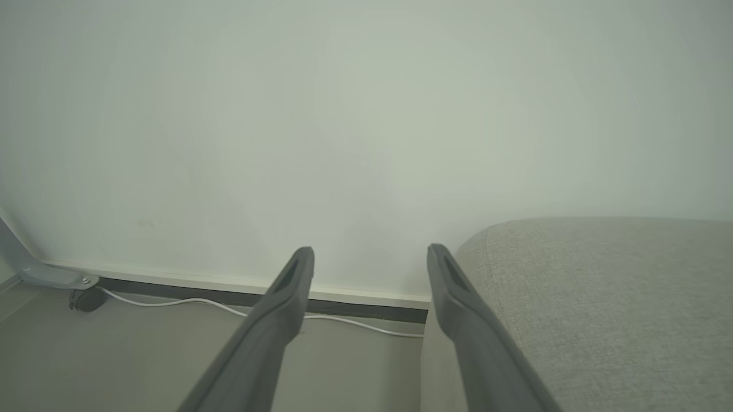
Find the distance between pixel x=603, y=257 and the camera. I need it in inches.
~8.5 in
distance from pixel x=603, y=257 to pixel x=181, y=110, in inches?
~21.6 in
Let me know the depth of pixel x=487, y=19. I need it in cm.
~31.5 cm
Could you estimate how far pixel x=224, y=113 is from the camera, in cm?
~41.7 cm
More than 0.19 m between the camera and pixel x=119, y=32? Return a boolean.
true
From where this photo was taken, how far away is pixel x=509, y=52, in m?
~0.329 m
